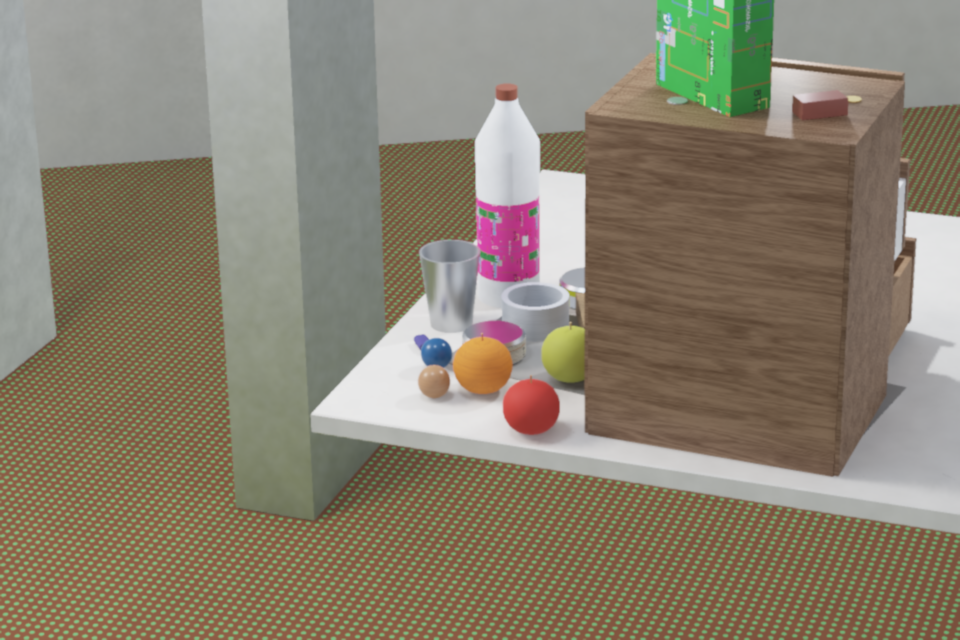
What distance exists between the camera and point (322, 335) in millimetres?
4434

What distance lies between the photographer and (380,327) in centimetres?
471.1

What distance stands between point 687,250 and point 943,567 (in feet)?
5.612

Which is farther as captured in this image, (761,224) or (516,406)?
(516,406)

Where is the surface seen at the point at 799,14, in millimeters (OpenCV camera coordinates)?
(867, -829, 6439)

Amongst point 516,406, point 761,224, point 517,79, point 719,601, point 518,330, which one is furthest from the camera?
point 517,79

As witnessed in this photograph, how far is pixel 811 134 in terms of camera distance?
2717 millimetres

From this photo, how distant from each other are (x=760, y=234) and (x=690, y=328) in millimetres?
158

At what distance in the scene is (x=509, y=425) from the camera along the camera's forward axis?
2965 millimetres

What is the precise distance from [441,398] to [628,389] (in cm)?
27.8

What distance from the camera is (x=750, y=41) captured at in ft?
9.020

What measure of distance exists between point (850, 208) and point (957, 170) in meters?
3.545

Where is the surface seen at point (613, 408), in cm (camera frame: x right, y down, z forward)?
(16.5, 11.0, 294.0)

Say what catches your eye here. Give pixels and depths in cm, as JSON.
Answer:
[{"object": "block", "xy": [820, 105], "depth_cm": 275.8}]

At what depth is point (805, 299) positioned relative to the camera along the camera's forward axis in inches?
109.39

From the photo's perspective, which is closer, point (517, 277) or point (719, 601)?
point (517, 277)

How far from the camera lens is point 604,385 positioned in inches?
115.42

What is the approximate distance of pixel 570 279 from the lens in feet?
10.921
